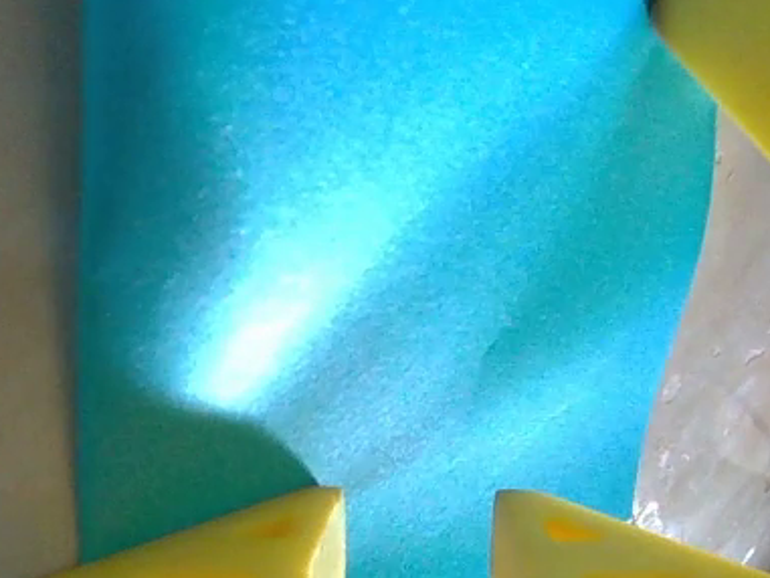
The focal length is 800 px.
gripper centering move for the creased blue sheet located at x=403, y=144 ... 1mm to the left, 46mm up
camera-to-creased blue sheet located at x=403, y=144 distance ... 78mm
